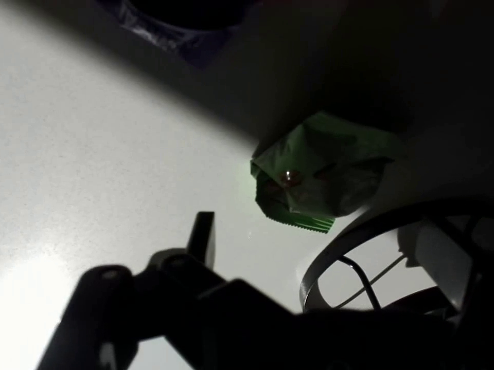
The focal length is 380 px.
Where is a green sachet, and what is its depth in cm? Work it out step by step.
Position in the image: (318, 171)
Edges: (265, 214), (377, 129)
Size in pixels = √((377 − 265)² + (214 − 129)²) = 141 px
Real size ≈ 8.1 cm
Distance from the camera = focal length × real size ÷ size in pixels = 380 × 8.1 ÷ 141 = 21.8 cm
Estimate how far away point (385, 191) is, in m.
0.262
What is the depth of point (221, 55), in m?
0.186
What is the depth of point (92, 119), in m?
0.200
